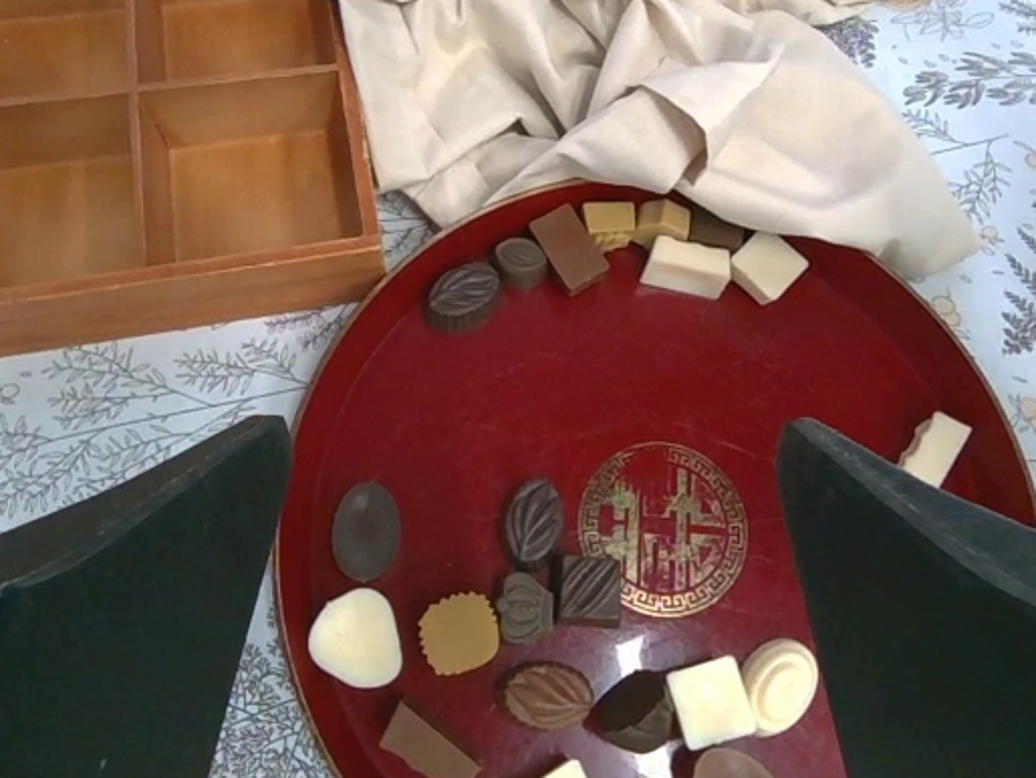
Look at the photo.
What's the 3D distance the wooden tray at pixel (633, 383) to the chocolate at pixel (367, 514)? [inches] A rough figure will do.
About 5 in, straight-line.

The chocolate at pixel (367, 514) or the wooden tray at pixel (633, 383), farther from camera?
The wooden tray sits farther back.

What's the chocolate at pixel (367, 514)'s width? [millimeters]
Looks like 25 mm.

